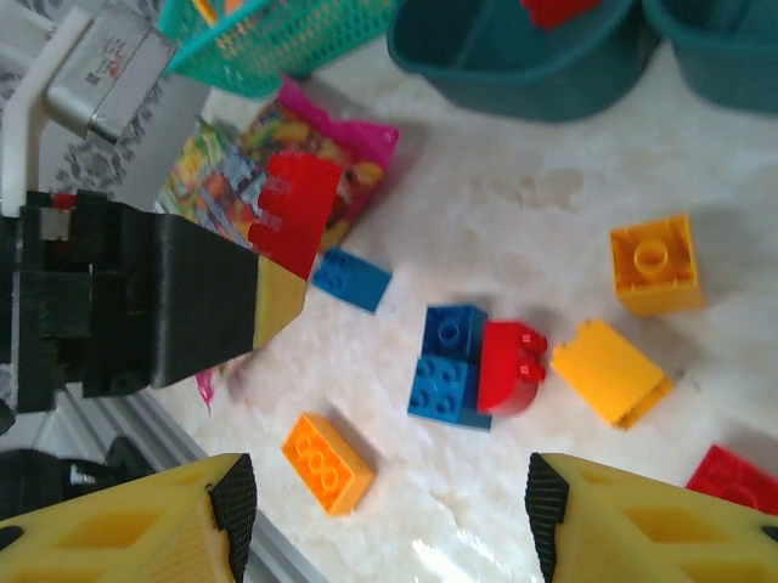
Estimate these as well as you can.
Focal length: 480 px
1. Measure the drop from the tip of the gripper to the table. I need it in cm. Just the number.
17.3
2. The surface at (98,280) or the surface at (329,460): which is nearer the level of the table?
surface at (329,460)
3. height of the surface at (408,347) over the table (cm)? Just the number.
0.0
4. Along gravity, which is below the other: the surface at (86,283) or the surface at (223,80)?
surface at (223,80)
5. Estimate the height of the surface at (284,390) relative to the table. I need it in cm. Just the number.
0.0
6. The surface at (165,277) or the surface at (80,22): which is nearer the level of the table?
surface at (165,277)
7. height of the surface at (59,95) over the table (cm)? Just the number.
22.2
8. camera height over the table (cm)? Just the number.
25.4
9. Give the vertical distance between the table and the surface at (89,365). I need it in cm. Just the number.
19.4
